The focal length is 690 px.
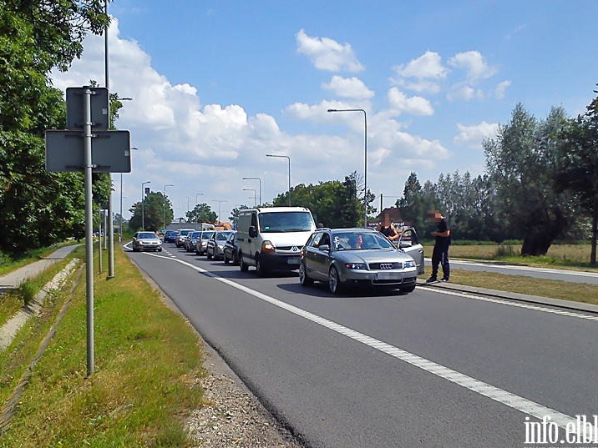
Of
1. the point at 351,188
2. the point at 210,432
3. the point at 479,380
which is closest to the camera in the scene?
the point at 210,432

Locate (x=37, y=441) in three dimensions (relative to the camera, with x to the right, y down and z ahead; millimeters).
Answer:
(-2039, 1697, 5353)

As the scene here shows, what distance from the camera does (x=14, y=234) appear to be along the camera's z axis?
28423mm

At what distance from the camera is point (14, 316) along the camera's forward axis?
45.3ft

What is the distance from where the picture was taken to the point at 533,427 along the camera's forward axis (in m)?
5.38

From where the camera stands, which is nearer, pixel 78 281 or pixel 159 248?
pixel 78 281

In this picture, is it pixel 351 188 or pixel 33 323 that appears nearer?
pixel 33 323

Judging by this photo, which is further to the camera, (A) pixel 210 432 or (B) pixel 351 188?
(B) pixel 351 188

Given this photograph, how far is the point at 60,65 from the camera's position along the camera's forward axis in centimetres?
1350

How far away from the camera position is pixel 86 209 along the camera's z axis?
7.25 m

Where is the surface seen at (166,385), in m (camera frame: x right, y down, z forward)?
(-1.27, 1.56, 6.63)

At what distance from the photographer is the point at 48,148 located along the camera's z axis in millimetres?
7156

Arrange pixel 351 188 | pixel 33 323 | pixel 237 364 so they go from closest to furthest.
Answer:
pixel 237 364 < pixel 33 323 < pixel 351 188

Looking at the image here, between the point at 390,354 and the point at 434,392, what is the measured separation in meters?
1.86

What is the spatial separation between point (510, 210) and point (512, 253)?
4.85 meters

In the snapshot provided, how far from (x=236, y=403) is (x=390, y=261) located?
29.7 feet

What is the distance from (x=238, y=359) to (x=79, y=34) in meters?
7.04

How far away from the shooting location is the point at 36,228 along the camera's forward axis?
2343cm

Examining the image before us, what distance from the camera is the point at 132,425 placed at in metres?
5.36

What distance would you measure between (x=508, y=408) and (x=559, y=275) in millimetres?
18626

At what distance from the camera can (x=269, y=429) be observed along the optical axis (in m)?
5.61

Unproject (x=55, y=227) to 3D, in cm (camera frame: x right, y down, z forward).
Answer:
(-667, 9, 1877)

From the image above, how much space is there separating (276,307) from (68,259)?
2941 cm
